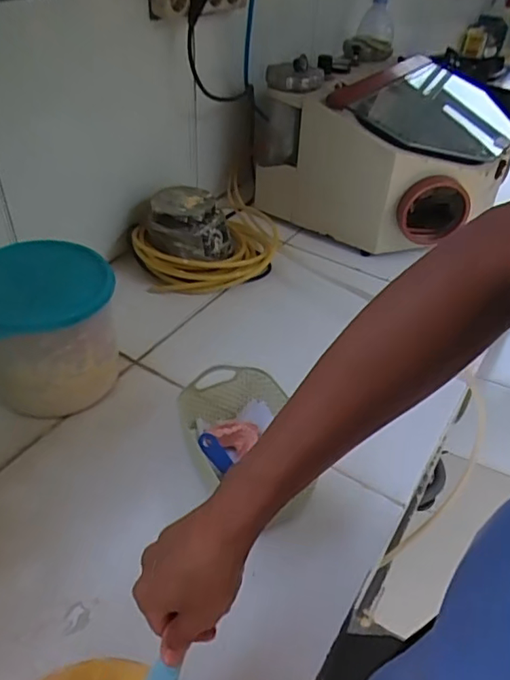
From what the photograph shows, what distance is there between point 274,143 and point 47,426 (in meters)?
0.63

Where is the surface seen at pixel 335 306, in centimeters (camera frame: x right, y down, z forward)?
(12.6, -5.3, 84.3)

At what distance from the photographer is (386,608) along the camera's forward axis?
1.29m

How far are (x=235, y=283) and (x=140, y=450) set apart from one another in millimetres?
353

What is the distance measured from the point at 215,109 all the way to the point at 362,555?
739 mm

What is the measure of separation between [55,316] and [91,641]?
31.7cm

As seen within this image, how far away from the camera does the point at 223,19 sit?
2.798 feet

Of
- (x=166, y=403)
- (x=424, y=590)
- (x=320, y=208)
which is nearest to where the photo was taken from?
(x=166, y=403)

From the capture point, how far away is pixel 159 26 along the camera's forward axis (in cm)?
77.8

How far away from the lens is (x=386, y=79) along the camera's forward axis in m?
1.01

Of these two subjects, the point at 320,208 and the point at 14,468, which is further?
the point at 320,208

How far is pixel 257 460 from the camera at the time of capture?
344 mm

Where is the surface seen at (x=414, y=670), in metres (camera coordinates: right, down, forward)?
(0.117, 0.242, 0.394)

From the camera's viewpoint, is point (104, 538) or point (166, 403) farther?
point (166, 403)

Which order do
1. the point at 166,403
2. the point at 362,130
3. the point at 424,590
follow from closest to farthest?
the point at 166,403
the point at 362,130
the point at 424,590

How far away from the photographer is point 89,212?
1098mm

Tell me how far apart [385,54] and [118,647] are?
1077 millimetres

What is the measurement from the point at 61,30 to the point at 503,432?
186.3 cm

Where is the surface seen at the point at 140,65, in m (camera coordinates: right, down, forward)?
(-0.176, -0.424, 0.835)

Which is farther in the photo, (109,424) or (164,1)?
(164,1)

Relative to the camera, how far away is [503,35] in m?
2.05

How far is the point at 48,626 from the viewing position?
0.49 m

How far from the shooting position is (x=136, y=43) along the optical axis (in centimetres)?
79.9
